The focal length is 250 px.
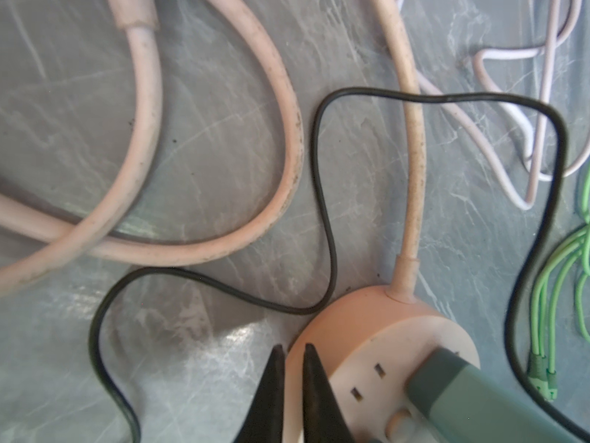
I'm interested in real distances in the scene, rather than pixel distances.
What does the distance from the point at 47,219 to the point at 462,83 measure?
0.589 feet

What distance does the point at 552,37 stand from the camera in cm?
12.9

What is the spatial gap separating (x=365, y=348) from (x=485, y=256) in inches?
4.48

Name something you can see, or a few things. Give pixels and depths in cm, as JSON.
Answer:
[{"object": "table", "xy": [217, 152], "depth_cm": 9.3}, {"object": "round pink socket", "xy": [378, 329], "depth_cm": 9.7}, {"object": "green plug", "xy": [458, 386], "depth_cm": 9.1}]

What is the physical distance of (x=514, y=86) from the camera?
0.138 meters

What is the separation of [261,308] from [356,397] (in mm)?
50

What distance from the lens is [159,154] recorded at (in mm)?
87

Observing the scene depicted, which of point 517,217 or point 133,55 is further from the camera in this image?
point 517,217

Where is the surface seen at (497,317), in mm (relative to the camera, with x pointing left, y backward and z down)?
(-139, -172, 61)

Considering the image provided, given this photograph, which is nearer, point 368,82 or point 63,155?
point 63,155

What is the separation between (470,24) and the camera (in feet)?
0.395

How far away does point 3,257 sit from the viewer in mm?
78

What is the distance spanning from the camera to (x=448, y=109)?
121 mm

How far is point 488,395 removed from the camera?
0.084 meters

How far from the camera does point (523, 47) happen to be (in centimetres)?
13.5

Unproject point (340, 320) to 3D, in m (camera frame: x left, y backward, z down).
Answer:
(-0.019, -0.107, 0.039)
